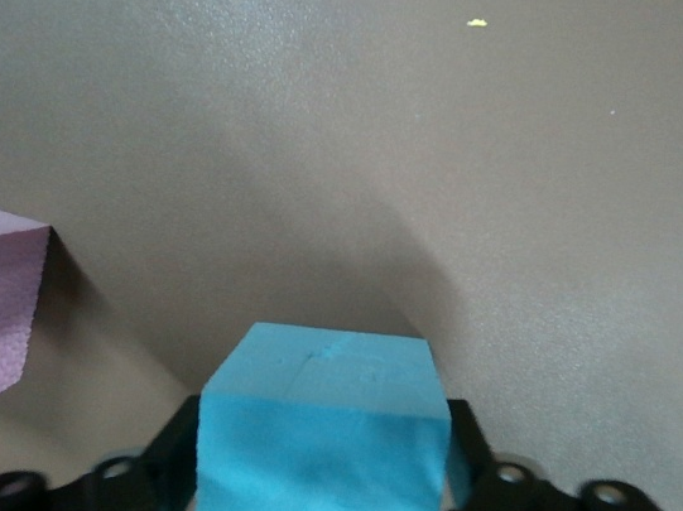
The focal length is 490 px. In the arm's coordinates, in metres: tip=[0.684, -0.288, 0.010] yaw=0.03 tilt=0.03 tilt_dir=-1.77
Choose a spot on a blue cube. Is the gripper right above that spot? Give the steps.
Blue cube: at (325, 428)
Spot straight below the gripper: (328, 432)
Gap right in the image ≈ 0.004 m
Gap up in the image ≈ 0.025 m
Image right, in the arm's axes = (cos(yaw), sin(yaw)) = (cos(0.03), sin(0.03)) = (1.000, 0.030)
Image up, in the arm's axes = (-sin(yaw), cos(yaw)) = (-0.030, 1.000)
Move = gap right × image right + gap up × image up = 0.004 × (1.000, 0.030) + 0.025 × (-0.030, 1.000) = (0.003, 0.025) m
Goal = tip + move = (0.684, -0.288) + (0.003, 0.025) = (0.687, -0.263) m
Distance to move = √(0.003² + 0.025²) = 0.025 m
Lined up (within 0.02 m)? 0.025 ≥ 0.02, so no
